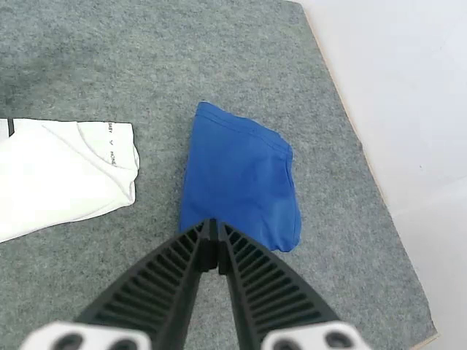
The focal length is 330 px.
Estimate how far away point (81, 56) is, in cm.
39.1
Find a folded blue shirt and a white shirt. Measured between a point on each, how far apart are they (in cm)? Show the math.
Folded blue shirt: pixel (241, 175), depth ≈ 40.0 cm
White shirt: pixel (66, 171), depth ≈ 33.2 cm
Difference in the image plane ≈ 17.7 cm
Depth difference = 40.0 − 33.2 = 6.8 cm
Straight-line distance = √(difference in the image plane² + depth difference²) = √(17.7² + 6.8²) = 19.0 cm
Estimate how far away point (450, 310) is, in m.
0.45
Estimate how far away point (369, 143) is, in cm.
53.3
